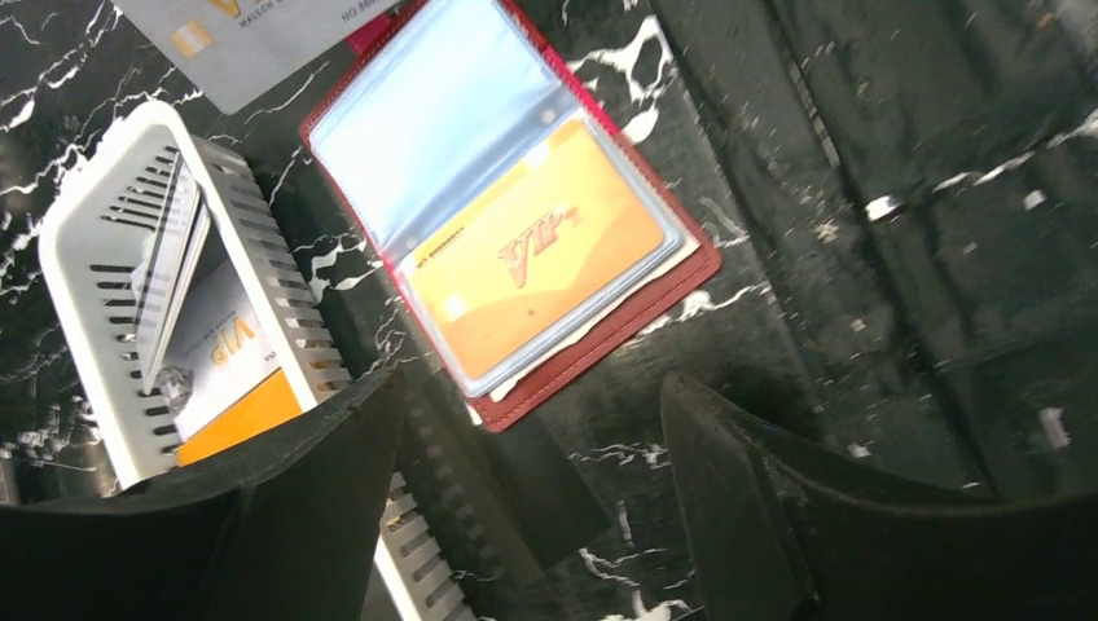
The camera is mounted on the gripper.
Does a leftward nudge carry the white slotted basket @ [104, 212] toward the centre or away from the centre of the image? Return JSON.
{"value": "away from the centre"}

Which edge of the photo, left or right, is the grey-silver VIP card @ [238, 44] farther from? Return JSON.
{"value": "right"}

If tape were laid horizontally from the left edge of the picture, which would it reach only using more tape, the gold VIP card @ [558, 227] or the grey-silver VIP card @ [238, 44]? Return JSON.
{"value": "the gold VIP card"}

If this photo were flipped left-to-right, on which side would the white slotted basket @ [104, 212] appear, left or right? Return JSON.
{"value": "right"}

